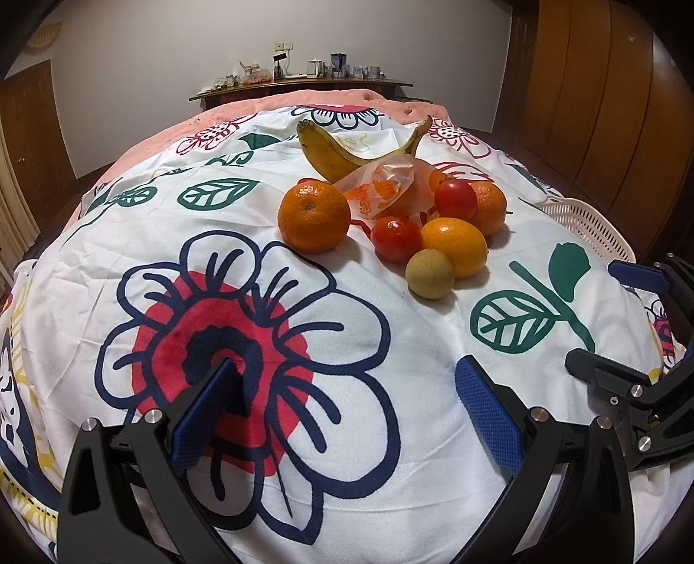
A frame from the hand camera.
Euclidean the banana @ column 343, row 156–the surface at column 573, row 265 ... 8 inches
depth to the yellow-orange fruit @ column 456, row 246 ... 6 inches
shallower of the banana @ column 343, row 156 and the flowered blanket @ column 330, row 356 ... the flowered blanket
